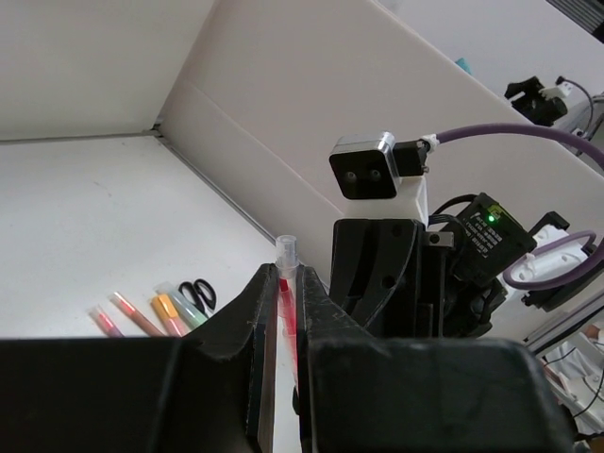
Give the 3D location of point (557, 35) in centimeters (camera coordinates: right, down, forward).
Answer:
(119.4, -92.9, 172.9)

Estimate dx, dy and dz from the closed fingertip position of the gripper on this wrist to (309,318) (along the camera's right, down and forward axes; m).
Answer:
(0.007, 0.005, -0.060)

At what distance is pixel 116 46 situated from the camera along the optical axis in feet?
2.184

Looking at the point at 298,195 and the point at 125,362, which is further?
the point at 298,195

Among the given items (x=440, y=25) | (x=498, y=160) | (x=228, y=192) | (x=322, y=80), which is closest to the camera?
(x=498, y=160)

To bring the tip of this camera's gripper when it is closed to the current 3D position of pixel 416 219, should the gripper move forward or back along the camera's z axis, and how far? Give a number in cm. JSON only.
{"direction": "forward", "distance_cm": 9.5}

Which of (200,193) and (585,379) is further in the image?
(585,379)

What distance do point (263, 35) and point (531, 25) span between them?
160.2 centimetres

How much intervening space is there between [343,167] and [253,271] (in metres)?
0.539

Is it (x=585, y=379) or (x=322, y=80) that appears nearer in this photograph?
(x=322, y=80)

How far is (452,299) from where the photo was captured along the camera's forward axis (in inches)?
12.23

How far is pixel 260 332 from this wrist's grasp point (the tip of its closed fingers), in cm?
6.9

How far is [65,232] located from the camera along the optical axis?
547 mm

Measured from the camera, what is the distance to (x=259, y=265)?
0.784 meters

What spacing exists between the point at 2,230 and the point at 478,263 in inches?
22.65

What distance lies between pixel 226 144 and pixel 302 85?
9.54 inches

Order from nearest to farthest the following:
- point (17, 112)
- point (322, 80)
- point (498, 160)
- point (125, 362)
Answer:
point (125, 362) < point (17, 112) < point (498, 160) < point (322, 80)

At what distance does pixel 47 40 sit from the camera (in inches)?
22.05

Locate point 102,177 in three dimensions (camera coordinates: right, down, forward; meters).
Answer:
(-0.378, -0.101, 0.685)

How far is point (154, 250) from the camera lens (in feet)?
2.064

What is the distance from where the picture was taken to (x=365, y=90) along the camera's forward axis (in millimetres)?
776

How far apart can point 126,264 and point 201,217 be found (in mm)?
236

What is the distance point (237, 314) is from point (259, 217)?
2.840 feet

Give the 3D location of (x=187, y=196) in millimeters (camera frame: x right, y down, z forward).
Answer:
(-257, -77, 808)

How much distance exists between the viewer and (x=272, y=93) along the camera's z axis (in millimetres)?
847

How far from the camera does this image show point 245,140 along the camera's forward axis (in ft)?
2.967

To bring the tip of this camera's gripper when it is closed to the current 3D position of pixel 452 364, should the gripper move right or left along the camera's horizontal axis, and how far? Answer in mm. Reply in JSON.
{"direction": "right", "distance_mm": 19}
